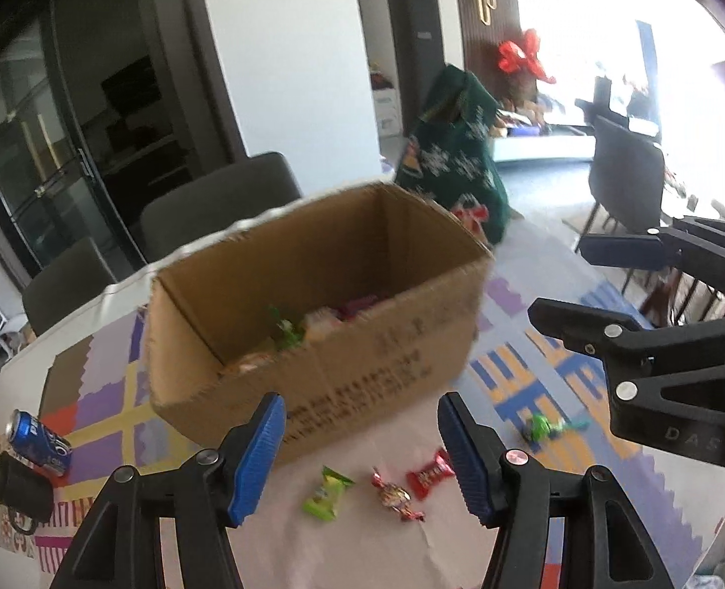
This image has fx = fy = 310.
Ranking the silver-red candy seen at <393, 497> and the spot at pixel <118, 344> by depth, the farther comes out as the spot at pixel <118, 344>.
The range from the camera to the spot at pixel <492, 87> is 197.6 centimeters.
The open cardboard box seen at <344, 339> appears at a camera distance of 16.2 centimeters.
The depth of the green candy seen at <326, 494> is 20.9 centimeters.
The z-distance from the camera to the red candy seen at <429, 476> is 21.0 centimeters.
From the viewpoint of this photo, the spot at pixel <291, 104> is 108.8 centimeters away.
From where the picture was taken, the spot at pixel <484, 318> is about 33.5 centimeters away.
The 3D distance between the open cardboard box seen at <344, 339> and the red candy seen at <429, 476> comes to 14.4 centimeters.
